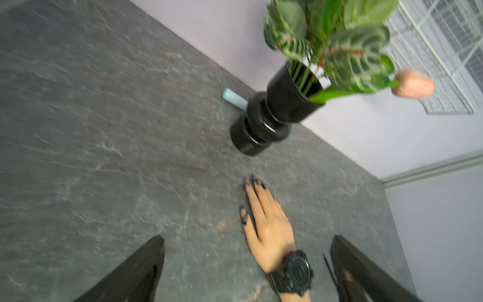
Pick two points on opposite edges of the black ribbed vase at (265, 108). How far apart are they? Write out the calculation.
Real size: about 9.6 cm
Edge pixels: (253, 95), (288, 134)
Apparent size = sqrt((288 - 253)^2 + (134 - 95)^2) = 52 px
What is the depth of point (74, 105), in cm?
24.6
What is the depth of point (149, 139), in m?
0.283
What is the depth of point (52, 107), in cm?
23.2
